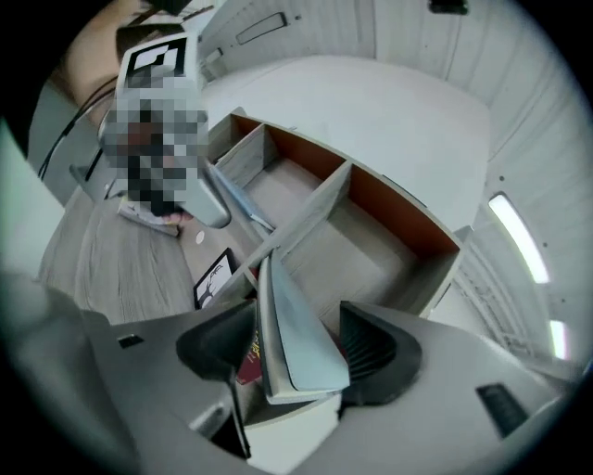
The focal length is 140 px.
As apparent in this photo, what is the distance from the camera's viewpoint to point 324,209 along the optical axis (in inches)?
11.52

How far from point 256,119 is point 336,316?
0.617m

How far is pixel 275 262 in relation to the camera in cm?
25.1

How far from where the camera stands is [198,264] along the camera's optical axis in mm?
438

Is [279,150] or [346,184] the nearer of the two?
[346,184]

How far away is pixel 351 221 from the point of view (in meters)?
0.336

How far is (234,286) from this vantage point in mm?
243

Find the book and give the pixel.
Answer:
[288,307]

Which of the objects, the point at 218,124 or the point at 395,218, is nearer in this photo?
the point at 395,218

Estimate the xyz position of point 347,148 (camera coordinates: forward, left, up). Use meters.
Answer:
(0.401, -0.167, 0.284)

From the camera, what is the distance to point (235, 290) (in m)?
0.256

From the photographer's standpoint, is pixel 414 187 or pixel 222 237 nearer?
pixel 414 187

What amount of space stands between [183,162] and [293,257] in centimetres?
29.7

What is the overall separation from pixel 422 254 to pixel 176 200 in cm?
41.5

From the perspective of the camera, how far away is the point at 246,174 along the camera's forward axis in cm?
44.2

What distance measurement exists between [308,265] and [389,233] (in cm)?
21.4

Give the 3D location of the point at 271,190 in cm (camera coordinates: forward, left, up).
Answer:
(43.2, 7.9, 14.3)

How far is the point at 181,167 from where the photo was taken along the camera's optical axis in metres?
0.084
